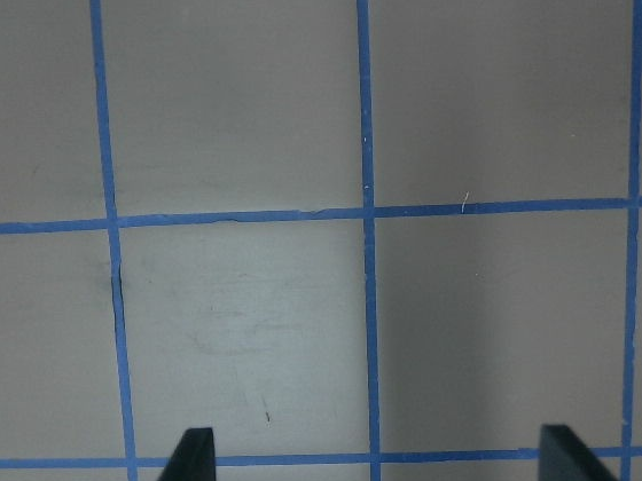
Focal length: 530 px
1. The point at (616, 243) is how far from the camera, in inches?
Around 18.8 in
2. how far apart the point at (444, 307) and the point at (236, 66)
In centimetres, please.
Around 29.2 cm
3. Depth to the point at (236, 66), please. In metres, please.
Around 0.483 m
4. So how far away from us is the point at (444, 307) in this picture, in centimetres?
Around 49.3 cm
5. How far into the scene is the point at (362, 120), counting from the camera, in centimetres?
Around 48.1 cm
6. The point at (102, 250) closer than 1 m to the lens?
Yes
